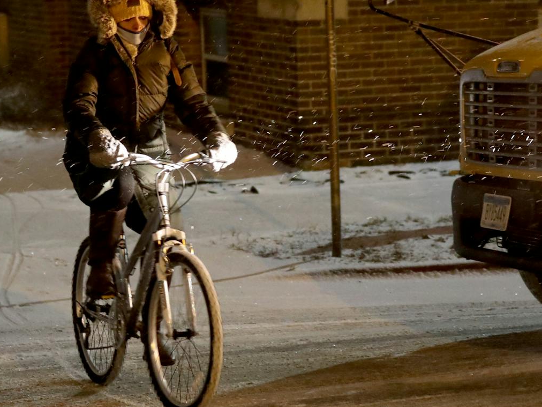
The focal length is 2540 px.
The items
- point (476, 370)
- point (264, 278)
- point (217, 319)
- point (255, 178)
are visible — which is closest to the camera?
point (217, 319)

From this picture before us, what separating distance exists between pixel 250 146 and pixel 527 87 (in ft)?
50.7

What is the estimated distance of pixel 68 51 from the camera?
37.1 metres

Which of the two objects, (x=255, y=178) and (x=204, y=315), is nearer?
(x=204, y=315)

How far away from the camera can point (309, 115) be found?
84.9ft

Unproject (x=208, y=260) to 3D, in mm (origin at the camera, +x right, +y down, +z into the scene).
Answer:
(-451, 406, 18172)

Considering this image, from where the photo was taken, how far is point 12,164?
26796 millimetres

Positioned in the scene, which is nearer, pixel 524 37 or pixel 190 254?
pixel 190 254

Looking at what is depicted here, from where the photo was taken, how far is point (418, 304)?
1566 cm

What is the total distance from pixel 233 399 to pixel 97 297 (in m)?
0.82

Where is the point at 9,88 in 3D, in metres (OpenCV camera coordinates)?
(-3.82, -1.68, 37.15)

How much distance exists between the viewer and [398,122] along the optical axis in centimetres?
2686

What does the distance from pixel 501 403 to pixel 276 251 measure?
7498mm

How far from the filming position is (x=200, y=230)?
20142 mm

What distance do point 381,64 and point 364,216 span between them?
560 centimetres

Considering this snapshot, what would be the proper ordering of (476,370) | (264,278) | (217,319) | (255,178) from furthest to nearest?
(255,178)
(264,278)
(476,370)
(217,319)

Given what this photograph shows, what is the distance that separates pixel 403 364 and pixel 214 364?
8.35 ft

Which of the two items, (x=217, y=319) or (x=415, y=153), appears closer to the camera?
(x=217, y=319)

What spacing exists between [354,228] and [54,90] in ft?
54.2

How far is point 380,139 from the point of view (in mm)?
26719

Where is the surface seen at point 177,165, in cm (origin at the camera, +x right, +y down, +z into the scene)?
(-38, -15, 1045)

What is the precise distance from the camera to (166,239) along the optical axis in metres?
10.8

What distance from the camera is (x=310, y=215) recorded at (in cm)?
2136
